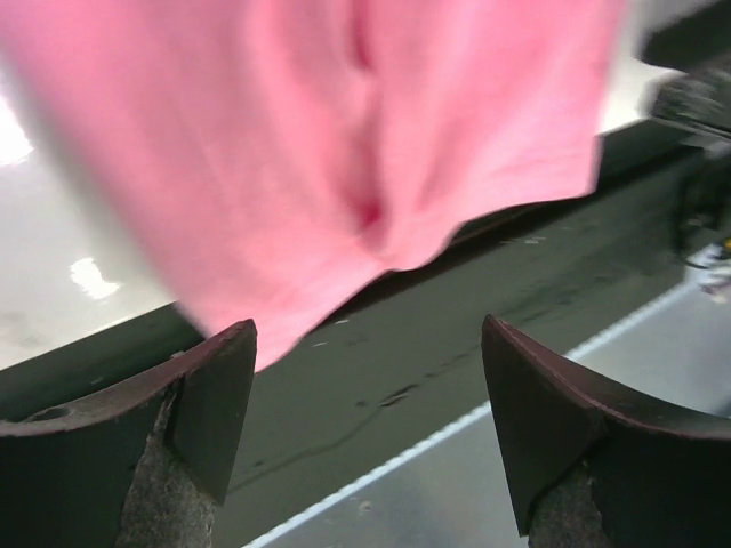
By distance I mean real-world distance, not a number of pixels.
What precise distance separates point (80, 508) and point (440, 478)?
0.28m

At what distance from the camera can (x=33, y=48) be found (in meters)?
0.12

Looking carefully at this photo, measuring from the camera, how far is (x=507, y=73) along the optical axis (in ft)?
0.65

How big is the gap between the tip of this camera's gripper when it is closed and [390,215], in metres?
0.06

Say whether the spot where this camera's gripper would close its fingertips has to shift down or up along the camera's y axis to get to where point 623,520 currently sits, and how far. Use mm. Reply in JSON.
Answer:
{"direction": "down", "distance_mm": 19}

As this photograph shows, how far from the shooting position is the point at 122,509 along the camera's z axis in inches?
2.78

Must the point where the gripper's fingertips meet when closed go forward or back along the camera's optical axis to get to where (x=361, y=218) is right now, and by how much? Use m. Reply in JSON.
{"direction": "forward", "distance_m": 0.042}

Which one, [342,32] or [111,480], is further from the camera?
[342,32]

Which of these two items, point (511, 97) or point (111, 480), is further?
point (511, 97)

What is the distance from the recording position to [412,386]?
253mm

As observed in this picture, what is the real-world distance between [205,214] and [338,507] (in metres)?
0.20

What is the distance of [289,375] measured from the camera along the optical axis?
21.0cm

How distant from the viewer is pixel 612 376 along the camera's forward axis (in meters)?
0.37

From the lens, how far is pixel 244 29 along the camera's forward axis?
0.468 feet

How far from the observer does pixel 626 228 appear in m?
0.29

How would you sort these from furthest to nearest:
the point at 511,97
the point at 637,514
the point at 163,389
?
the point at 511,97 → the point at 163,389 → the point at 637,514

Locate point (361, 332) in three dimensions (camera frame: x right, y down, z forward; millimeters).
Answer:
(-5, 28, 221)

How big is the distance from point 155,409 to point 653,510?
80 millimetres

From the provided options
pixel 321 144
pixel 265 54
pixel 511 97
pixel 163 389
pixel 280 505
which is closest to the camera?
pixel 163 389

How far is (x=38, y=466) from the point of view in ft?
0.17

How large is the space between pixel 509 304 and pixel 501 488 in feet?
0.60

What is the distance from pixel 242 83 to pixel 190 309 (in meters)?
0.09

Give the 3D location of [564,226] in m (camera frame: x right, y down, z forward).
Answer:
(0.113, -0.029, 0.261)

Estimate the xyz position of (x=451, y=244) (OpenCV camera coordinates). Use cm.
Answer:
(4.1, -1.6, 23.2)

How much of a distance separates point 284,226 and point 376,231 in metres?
0.04

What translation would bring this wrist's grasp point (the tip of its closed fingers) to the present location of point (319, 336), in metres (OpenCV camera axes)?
(-0.023, 0.010, 0.060)

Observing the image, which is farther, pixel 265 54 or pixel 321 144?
pixel 321 144
